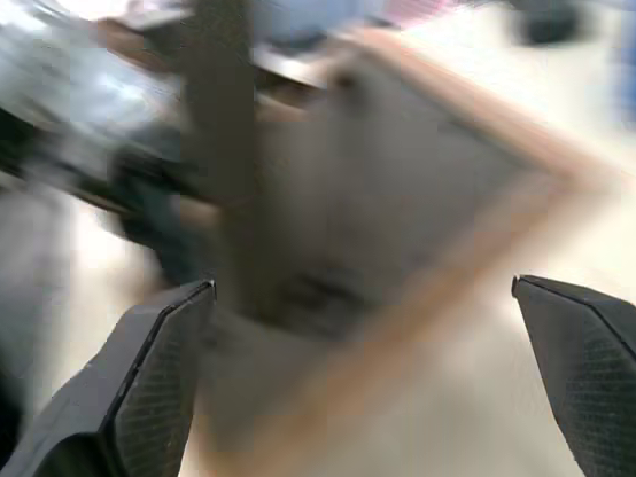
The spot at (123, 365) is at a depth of 64mm.
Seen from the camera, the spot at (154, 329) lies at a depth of 71mm.
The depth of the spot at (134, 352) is 66mm.
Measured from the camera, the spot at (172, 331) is 76mm away.
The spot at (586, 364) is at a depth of 75mm.
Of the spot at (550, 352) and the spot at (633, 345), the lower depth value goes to the spot at (633, 345).
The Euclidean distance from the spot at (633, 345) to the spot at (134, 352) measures 74mm.
